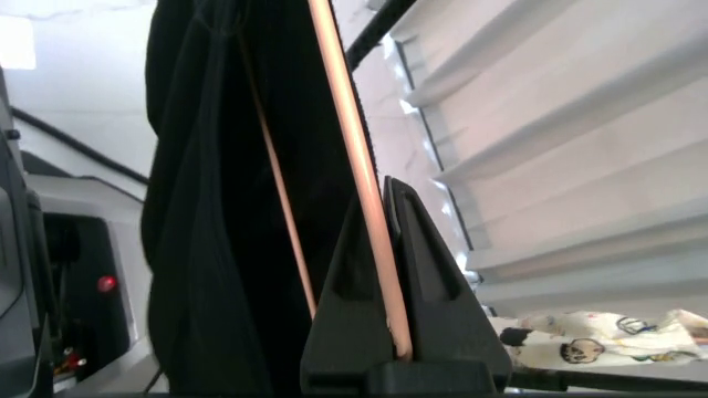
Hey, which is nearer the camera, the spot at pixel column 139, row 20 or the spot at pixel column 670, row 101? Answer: The spot at pixel column 670, row 101
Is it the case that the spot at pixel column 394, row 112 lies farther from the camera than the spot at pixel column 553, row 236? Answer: Yes
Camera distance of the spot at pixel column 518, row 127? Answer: Approx. 1.23 metres
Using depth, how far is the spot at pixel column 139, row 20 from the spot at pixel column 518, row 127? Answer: Approx. 1.29 metres
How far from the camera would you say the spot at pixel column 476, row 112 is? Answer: Approx. 1.38 metres
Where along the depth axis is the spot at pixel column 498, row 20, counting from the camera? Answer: Approx. 1.22 metres
